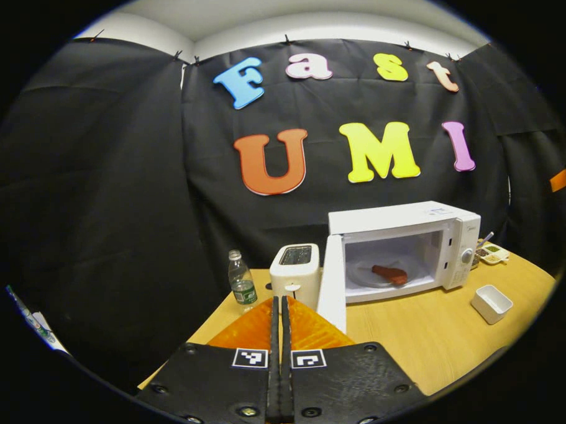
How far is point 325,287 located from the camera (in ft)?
0.68

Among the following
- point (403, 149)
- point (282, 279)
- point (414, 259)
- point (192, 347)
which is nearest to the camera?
point (192, 347)

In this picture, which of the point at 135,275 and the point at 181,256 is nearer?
the point at 135,275

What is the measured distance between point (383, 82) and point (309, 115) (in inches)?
17.71

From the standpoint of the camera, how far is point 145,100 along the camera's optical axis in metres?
0.55

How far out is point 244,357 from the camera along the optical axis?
0.200 ft

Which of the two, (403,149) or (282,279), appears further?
(403,149)

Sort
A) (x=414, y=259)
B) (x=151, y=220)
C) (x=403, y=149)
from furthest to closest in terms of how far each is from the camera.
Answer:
1. (x=403, y=149)
2. (x=151, y=220)
3. (x=414, y=259)

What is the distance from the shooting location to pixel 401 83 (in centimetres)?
64.8

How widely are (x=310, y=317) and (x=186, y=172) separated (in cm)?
82.1

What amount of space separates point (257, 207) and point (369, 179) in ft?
1.56

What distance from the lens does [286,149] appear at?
76.6 cm

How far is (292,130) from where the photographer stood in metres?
0.76

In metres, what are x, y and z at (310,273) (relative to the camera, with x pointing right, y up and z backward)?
(0.061, -0.154, -0.416)

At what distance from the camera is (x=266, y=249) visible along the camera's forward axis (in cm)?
79.8

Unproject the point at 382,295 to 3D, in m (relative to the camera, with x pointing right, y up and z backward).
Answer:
(0.253, -0.245, -0.422)

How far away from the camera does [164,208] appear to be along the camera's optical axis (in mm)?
671

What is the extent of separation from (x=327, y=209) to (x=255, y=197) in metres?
0.29

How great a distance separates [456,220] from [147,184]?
97.1 centimetres

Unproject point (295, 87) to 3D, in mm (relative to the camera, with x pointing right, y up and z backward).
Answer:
(53, 634, -730)

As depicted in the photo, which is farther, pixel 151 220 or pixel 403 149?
pixel 403 149

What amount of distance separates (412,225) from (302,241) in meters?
0.47

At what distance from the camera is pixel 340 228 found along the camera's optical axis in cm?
43.6
